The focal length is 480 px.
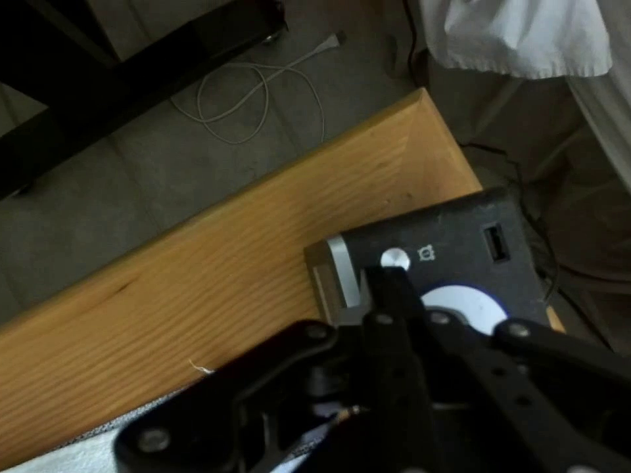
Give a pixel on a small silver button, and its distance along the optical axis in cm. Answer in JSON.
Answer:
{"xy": [396, 257], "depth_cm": 17.5}

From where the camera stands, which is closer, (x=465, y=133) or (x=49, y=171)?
(x=465, y=133)

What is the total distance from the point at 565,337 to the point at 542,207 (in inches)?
29.03

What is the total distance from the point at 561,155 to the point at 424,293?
23.16 inches

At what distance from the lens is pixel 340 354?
0.398 feet

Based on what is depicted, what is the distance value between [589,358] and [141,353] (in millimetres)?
207

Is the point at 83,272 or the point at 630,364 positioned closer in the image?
the point at 630,364

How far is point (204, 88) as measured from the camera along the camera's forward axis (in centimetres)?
92.2

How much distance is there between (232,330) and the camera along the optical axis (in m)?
0.245

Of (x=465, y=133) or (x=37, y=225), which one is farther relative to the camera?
(x=37, y=225)

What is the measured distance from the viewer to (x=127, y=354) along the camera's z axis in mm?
247

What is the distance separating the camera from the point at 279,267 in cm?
24.5

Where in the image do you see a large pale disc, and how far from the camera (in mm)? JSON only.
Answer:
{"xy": [467, 303], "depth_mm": 171}

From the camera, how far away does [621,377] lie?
0.104 metres

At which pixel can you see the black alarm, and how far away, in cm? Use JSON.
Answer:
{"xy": [453, 226], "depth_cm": 17.4}

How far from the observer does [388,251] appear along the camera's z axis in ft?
0.573

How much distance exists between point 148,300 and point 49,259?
818mm

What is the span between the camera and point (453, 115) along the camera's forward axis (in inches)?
30.01

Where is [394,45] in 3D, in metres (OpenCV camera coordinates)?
(0.148, -0.361, 0.915)

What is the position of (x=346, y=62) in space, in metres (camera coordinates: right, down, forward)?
(0.057, -0.331, 0.917)
